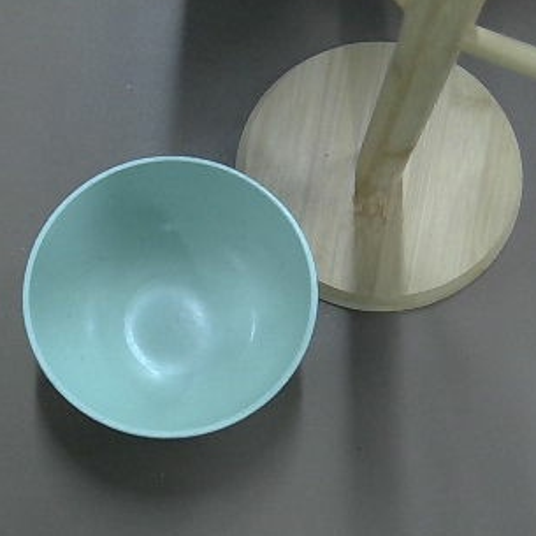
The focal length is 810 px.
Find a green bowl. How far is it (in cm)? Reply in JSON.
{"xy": [171, 290], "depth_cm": 41.7}
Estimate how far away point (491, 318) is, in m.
0.42
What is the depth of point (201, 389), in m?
0.40
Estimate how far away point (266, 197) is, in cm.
38.0
